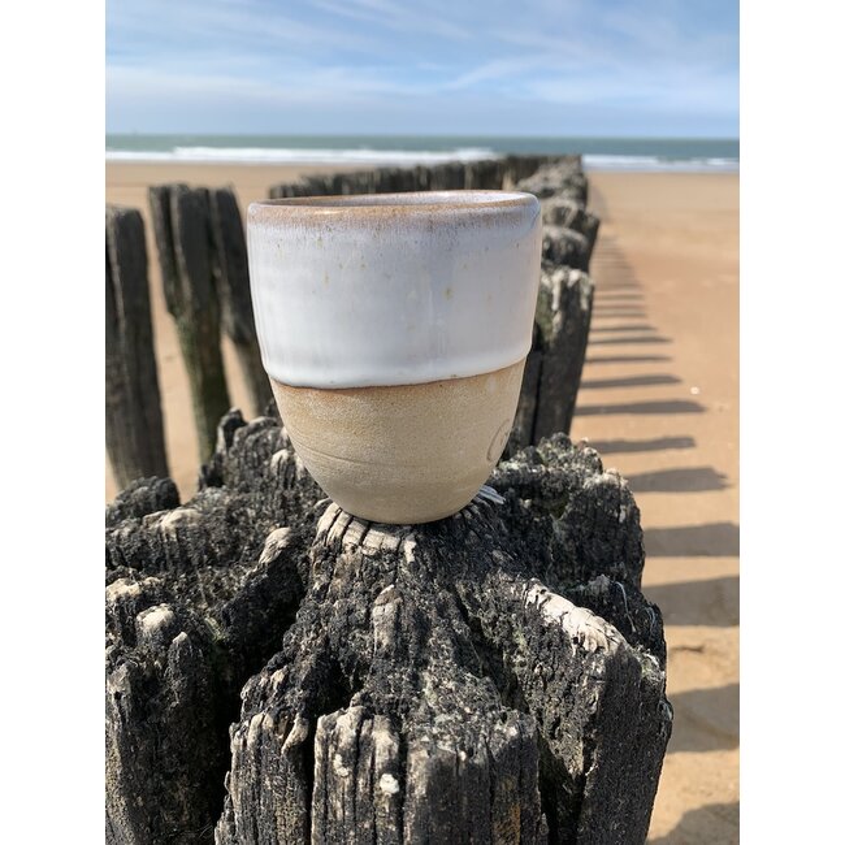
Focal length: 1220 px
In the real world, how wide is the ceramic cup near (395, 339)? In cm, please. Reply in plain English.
Around 7.7cm, I'd say.
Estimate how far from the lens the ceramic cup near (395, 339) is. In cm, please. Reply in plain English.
Approximately 34.2cm.
